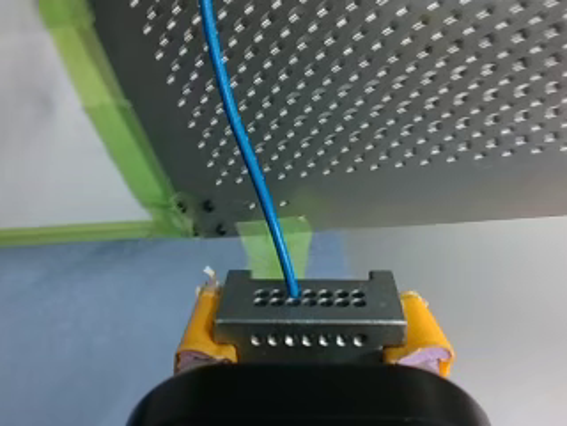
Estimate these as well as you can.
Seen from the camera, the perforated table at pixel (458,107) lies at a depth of 382 millimetres.
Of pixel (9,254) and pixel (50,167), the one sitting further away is pixel (9,254).
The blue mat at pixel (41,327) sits 712 millimetres from the camera.
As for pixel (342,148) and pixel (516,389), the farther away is pixel (516,389).
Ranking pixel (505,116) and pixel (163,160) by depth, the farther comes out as pixel (163,160).
